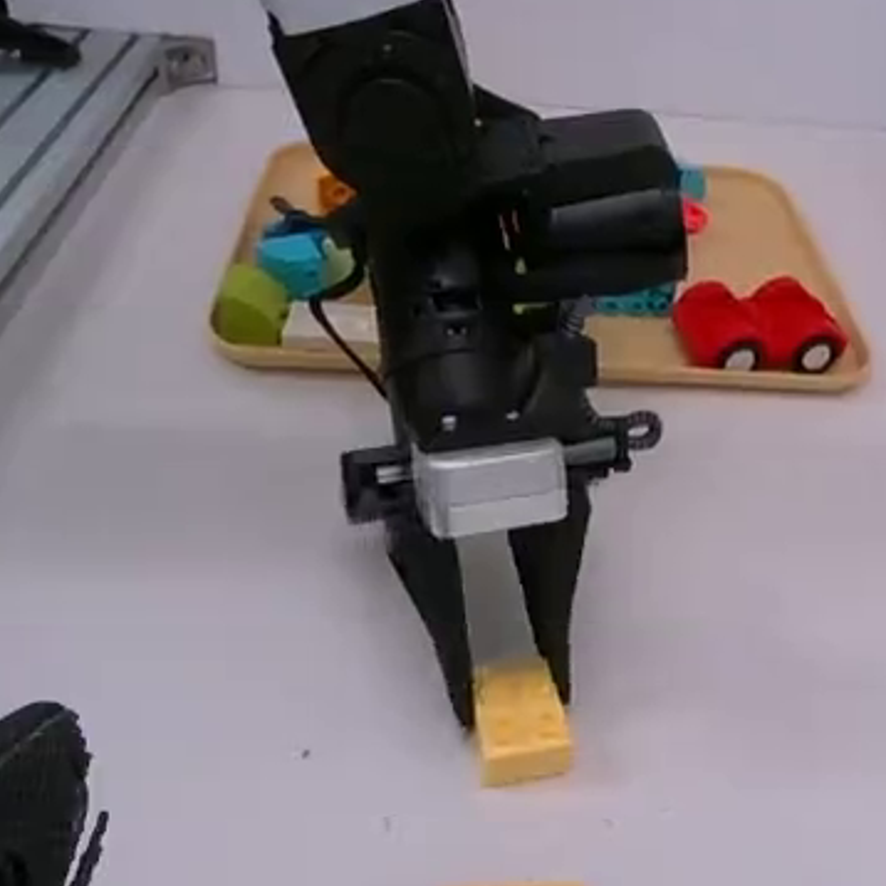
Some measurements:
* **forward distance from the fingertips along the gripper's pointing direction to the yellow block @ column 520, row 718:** 7.6 inches.
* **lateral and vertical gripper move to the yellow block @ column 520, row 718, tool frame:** 0.4 inches to the left; 7.2 inches down.
